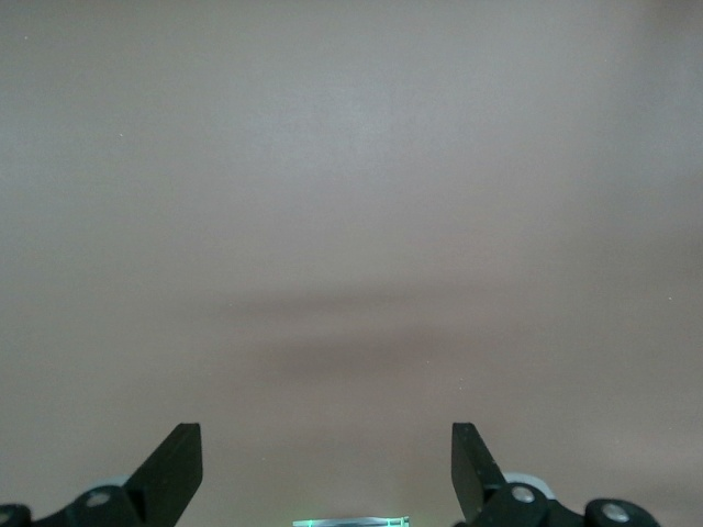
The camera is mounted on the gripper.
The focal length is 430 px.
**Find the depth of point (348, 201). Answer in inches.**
24.1

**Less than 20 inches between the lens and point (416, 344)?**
No

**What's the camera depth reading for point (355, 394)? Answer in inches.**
26.4

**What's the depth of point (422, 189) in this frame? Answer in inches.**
24.0

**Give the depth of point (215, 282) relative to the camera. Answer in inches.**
24.9

